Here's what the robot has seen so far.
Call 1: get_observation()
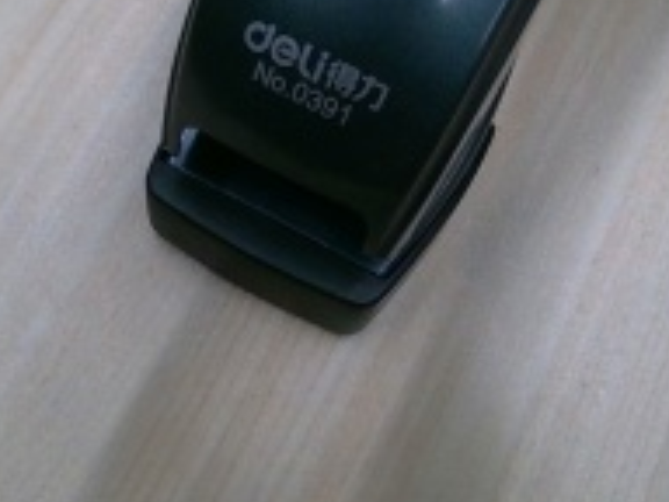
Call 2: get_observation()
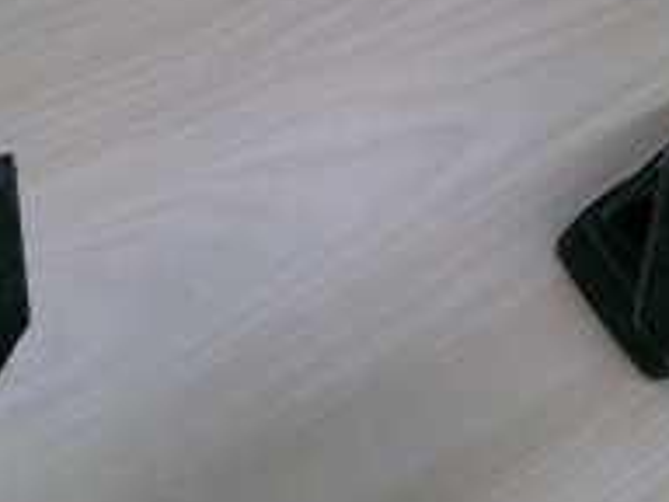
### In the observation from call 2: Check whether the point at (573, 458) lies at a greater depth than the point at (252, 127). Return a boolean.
False

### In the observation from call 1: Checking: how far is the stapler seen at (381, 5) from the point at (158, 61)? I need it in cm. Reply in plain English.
~7.0 cm

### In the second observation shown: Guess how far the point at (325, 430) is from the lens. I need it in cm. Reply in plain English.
Estimated at 18.7 cm.

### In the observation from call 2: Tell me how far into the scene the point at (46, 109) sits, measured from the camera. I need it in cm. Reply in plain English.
That's 21.9 cm.

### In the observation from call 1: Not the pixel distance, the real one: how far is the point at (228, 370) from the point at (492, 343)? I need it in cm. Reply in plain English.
4.8 cm or so.

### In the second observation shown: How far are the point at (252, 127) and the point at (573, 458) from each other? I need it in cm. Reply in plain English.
They're about 12.3 cm apart.

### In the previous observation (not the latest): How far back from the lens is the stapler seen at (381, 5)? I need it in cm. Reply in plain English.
About 9.6 cm from the camera.

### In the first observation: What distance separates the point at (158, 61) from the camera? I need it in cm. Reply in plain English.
Depth: 15.1 cm.

